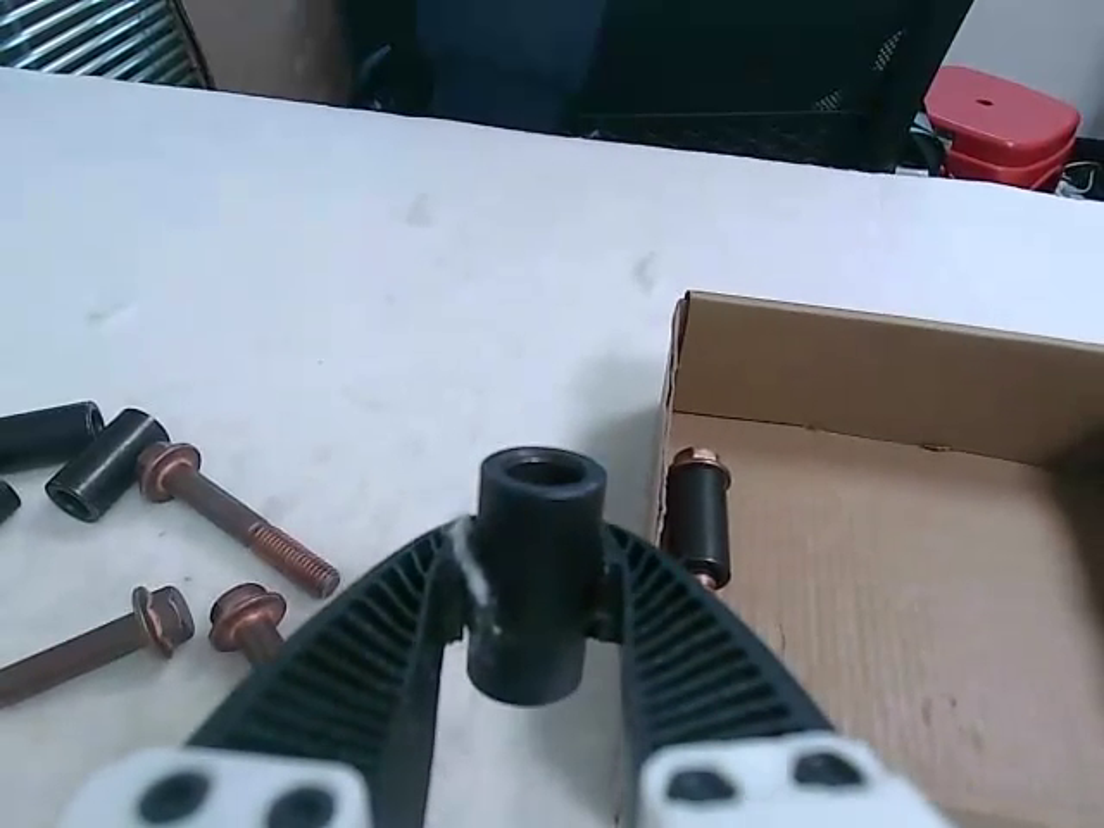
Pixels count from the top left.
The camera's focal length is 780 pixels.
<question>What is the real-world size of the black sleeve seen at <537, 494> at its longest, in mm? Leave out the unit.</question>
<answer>41</answer>
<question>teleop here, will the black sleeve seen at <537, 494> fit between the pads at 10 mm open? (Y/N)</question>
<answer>N</answer>
